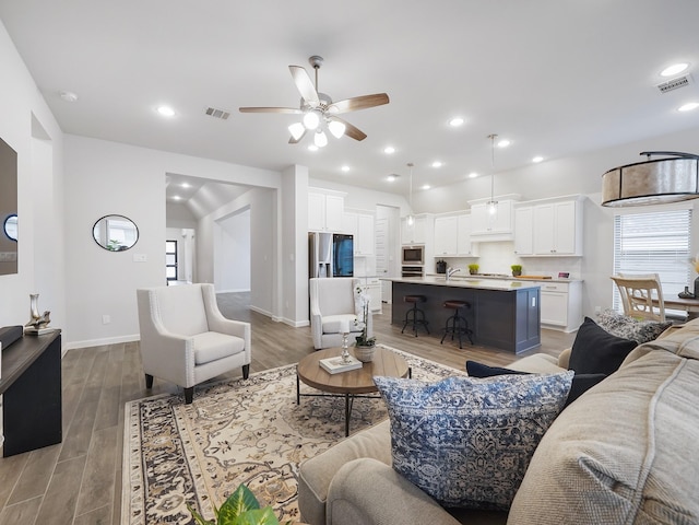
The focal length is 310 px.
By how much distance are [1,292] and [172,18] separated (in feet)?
7.43

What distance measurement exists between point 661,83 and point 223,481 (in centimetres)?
494

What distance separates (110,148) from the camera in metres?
4.47

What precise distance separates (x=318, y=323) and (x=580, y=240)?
4.82 m

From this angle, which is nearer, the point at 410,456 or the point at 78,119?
the point at 410,456

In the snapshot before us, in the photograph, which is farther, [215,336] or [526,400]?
[215,336]

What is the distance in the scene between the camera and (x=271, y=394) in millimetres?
2846

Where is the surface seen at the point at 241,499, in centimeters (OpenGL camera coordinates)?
(-21, -46, -61)

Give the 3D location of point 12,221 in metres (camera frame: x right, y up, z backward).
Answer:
(-2.41, 0.29, -2.23)

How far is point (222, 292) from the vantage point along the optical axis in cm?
1087

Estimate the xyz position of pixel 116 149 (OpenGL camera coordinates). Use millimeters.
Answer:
(-3374, 1636, -4512)

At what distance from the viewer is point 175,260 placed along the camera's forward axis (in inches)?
580

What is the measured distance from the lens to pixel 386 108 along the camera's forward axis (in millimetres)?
3541

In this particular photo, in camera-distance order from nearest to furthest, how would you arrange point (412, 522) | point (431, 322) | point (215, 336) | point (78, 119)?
point (412, 522) < point (215, 336) < point (78, 119) < point (431, 322)

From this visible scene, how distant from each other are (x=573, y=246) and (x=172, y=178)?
799 cm

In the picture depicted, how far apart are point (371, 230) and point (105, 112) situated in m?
5.19

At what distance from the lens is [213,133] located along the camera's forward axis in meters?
4.23

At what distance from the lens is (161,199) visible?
4.84 meters

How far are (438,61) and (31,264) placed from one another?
156 inches

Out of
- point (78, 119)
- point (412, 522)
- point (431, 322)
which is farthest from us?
point (431, 322)

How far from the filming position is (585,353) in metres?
1.63

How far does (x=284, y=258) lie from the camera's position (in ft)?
20.0

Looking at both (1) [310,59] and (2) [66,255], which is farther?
(2) [66,255]
